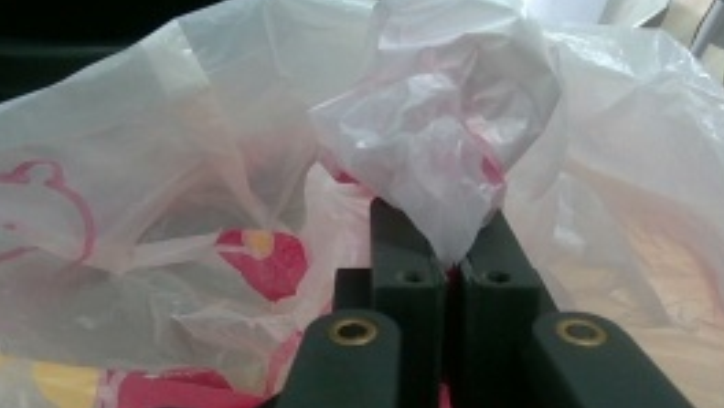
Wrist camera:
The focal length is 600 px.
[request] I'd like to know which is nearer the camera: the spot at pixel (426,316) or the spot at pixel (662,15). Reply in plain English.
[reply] The spot at pixel (426,316), it seems.
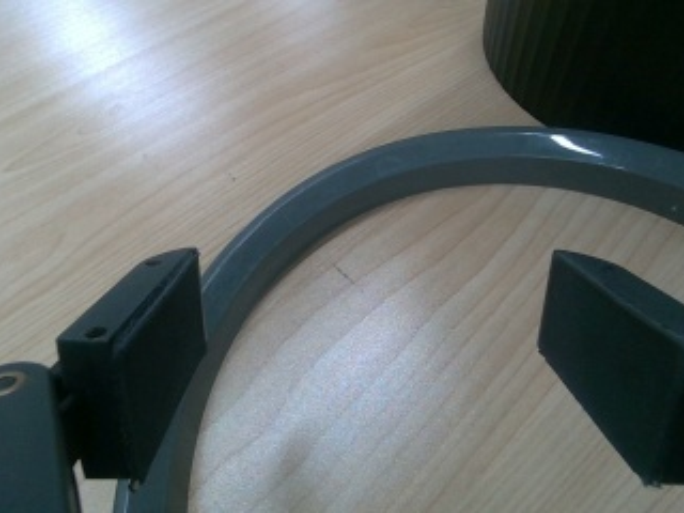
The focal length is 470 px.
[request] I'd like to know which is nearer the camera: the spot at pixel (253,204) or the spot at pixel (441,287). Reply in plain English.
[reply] The spot at pixel (441,287), it seems.
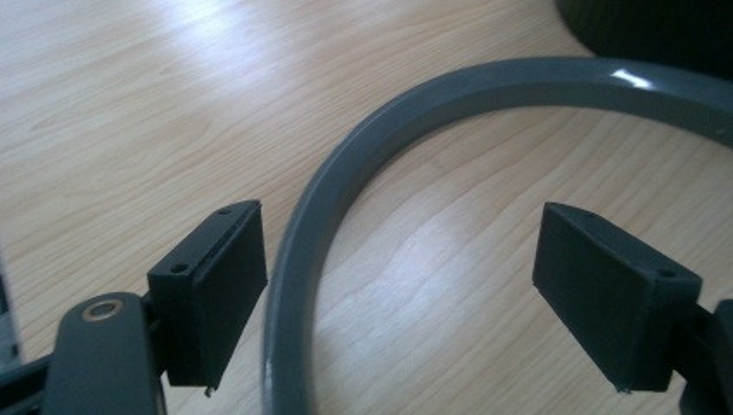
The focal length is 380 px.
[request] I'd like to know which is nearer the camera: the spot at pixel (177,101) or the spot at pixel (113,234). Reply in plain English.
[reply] The spot at pixel (113,234), it seems.
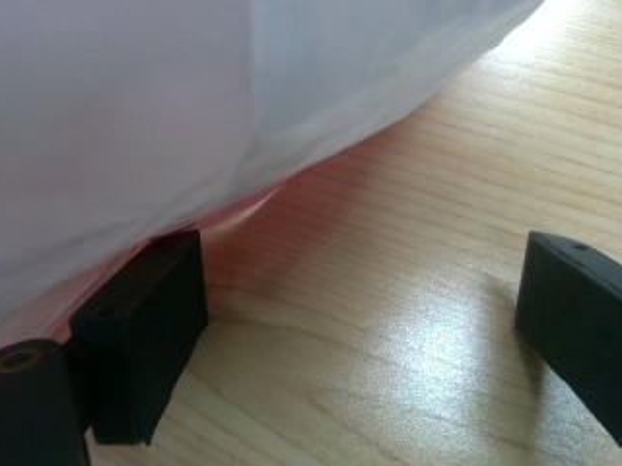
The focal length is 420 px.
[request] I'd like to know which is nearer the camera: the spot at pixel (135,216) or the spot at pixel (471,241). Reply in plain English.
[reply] The spot at pixel (135,216), it seems.
